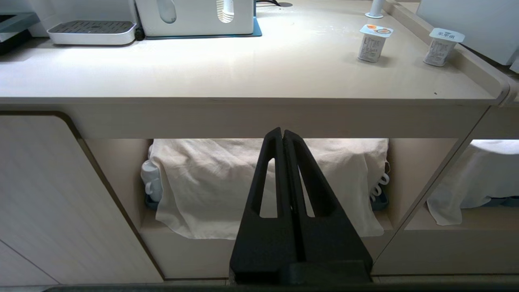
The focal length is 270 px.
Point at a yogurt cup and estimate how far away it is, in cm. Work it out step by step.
Position in the image: (447, 37)
Edge pixels: (440, 66), (448, 30)
Size in the image = √((448 − 440)² + (66 − 30)²) = 37 px
Physical size ≈ 7.6 cm
Depth = focal length × physical size / size in the image = 270 × 7.6 / 37 = 55.5 cm
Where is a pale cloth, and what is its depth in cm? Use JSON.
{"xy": [206, 165], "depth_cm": 79.0}
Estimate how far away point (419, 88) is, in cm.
50.5
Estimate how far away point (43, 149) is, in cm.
53.1
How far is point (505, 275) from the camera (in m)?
1.093
